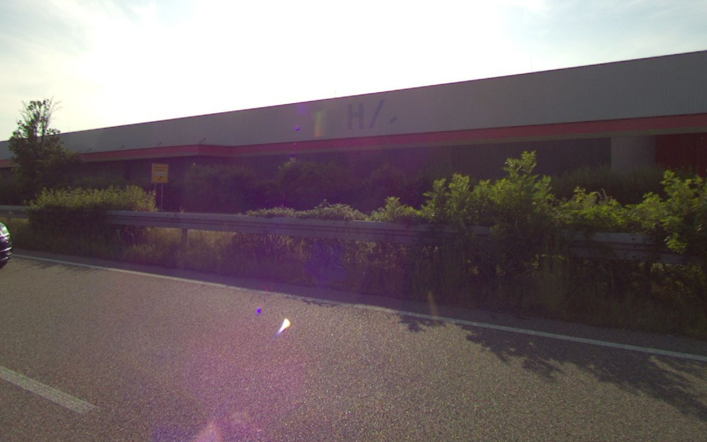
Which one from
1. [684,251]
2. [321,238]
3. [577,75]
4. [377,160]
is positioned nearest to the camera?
[684,251]

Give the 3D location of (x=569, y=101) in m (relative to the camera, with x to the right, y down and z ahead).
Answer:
(13.49, -7.44, 36.31)

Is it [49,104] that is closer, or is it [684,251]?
[684,251]

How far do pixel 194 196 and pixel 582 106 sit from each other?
27.4 m

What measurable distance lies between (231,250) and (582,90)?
32157mm

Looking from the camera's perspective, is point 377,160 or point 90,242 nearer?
point 90,242

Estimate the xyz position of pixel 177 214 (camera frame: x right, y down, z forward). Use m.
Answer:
(-3.84, -0.12, 11.55)

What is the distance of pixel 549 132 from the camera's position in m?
37.2

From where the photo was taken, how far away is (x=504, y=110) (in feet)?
126

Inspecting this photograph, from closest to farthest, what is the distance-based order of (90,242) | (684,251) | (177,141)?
(684,251) → (90,242) → (177,141)

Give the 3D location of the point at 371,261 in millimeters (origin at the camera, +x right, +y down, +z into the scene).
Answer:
(242, 598, 8555)

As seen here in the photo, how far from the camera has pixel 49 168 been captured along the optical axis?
176ft

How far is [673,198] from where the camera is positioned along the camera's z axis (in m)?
6.61

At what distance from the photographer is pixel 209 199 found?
39.8 metres

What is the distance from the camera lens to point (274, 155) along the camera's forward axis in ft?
163

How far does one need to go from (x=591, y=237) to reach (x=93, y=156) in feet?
199

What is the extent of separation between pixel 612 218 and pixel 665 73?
31753mm

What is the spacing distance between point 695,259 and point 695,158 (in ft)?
184

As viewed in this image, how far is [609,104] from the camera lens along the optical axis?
3521 cm

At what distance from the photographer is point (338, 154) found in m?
45.8

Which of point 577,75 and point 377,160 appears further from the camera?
point 377,160

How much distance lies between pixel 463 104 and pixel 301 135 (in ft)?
47.6

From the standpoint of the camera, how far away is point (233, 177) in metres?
39.8
